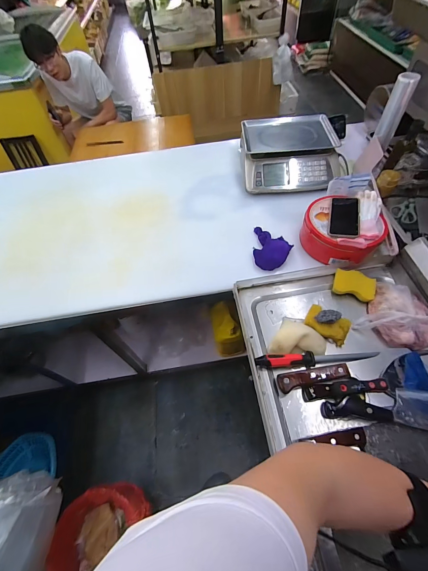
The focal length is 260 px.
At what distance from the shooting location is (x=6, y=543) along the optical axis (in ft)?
2.174

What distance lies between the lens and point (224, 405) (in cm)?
146.5

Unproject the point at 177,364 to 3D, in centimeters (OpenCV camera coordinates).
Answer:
(-18.1, 39.5, 132.1)

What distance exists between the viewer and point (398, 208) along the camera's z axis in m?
0.878

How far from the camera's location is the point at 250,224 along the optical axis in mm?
926

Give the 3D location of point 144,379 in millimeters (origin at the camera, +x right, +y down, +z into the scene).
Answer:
(-383, 521, 1457)

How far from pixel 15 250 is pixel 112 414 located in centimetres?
92.7

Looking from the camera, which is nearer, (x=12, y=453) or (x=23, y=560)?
(x=23, y=560)

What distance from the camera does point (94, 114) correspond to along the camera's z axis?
6.707ft

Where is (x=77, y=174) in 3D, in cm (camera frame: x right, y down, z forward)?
(-61.7, -50.3, 119.4)

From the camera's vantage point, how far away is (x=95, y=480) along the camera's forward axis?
1.229 m

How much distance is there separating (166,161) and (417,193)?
1031 millimetres

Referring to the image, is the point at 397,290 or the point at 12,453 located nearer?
the point at 397,290

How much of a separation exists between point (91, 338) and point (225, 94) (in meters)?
2.089

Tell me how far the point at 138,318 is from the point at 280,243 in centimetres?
87.4

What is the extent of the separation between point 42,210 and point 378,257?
4.044 ft

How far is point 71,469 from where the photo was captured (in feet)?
4.063

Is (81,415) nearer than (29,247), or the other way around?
(29,247)

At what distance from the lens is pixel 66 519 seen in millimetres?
914

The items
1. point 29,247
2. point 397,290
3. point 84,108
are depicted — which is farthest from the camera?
point 84,108

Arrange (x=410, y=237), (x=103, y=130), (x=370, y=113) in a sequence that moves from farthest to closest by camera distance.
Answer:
1. (x=103, y=130)
2. (x=370, y=113)
3. (x=410, y=237)

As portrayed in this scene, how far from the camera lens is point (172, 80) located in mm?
1998

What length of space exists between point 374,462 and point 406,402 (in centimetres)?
31.9
